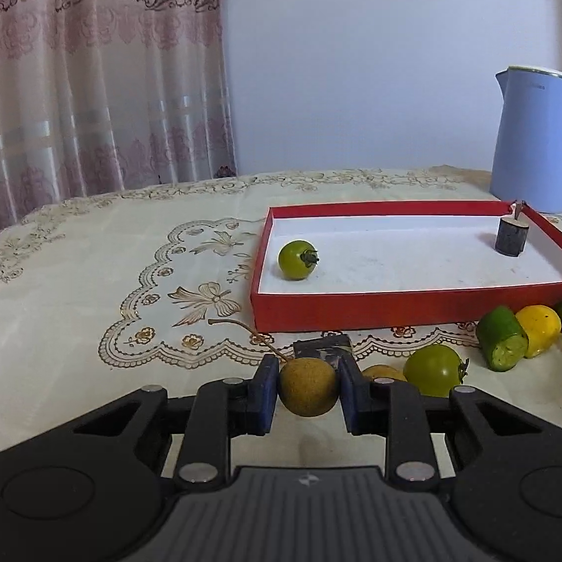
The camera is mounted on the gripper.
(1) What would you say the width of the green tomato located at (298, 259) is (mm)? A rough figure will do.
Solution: 35 mm.
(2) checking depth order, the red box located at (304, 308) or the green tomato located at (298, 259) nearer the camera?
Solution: The red box.
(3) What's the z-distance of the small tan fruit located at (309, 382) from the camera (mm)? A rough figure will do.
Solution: 126 mm.
